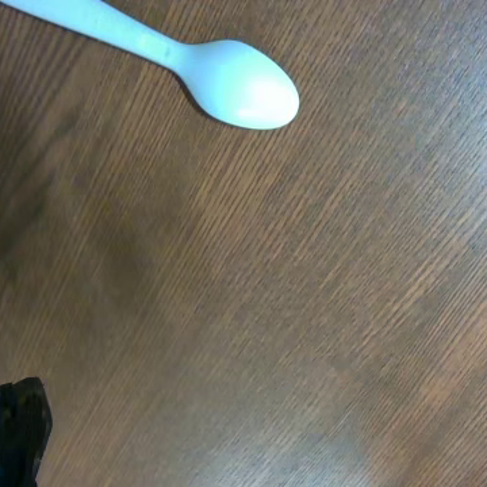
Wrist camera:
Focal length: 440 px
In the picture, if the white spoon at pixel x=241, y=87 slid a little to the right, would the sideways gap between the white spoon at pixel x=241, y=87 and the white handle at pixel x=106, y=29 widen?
yes
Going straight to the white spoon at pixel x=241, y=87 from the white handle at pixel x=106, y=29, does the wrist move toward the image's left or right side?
right
